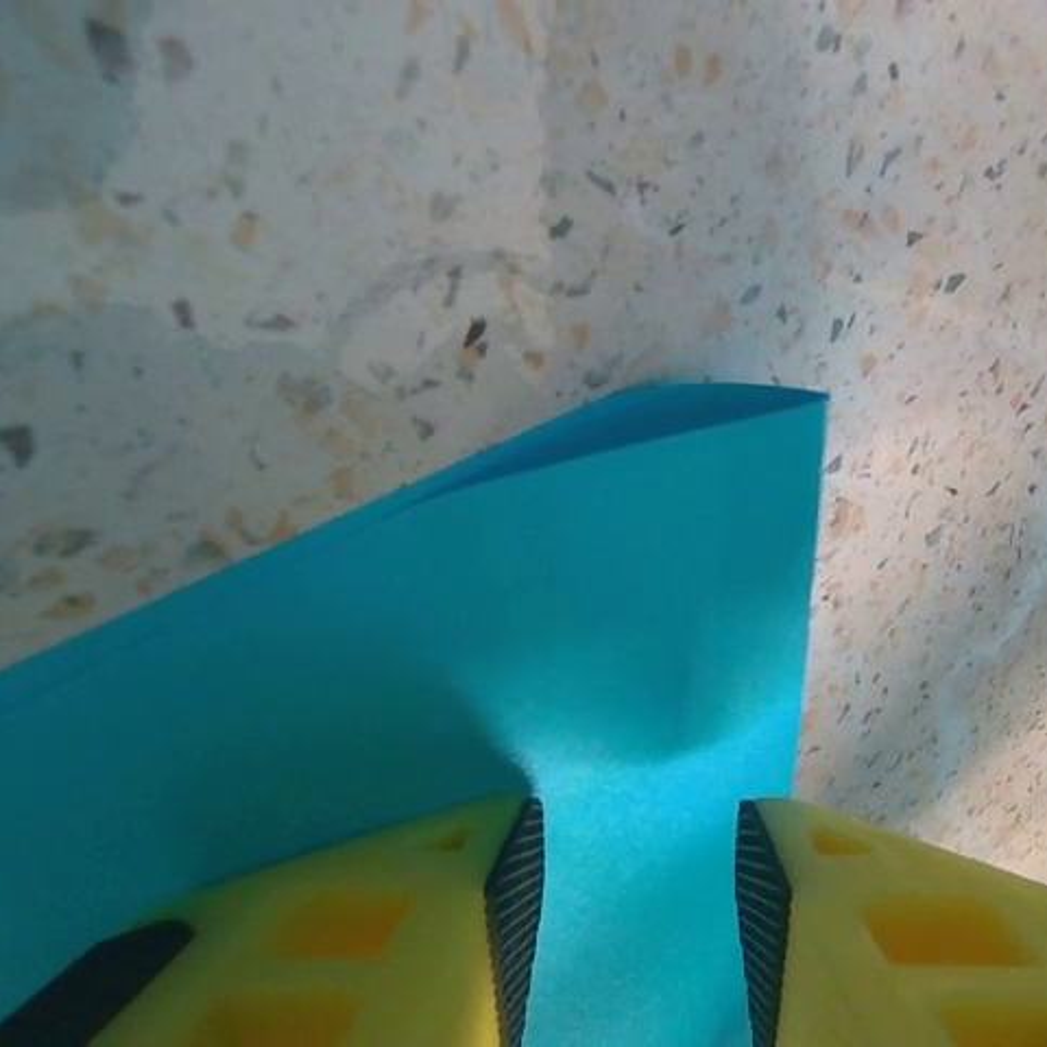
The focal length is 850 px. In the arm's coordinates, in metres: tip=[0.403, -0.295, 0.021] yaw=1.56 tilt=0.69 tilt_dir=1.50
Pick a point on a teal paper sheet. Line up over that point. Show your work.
Teal paper sheet: at (566, 620)
Where the gripper would land: (604, 801)
Gap right in the picture ≈ -0.003 m
Gap up in the picture ≈ 0.028 m
Picture right, in the arm's axes = (cos(yaw), sin(yaw)) = (cos(1.56), sin(1.56)) = (0.011, 1.000)
Picture up, in the arm's axes = (-sin(yaw), cos(yaw)) = (-1.000, 0.011)
Move = gap right * picture right + gap up * picture up = -0.003 * (0.011, 1.000) + 0.028 * (-1.000, 0.011) = (-0.028, -0.003) m
New position = tip + move = (0.403, -0.295) + (-0.028, -0.003) = (0.375, -0.298) m
Distance to move = sqrt((-0.028)^2 + (-0.003)^2) = 0.028 m
Already lined up (within 0.02 m)? 0.028 >= 0.02, so no
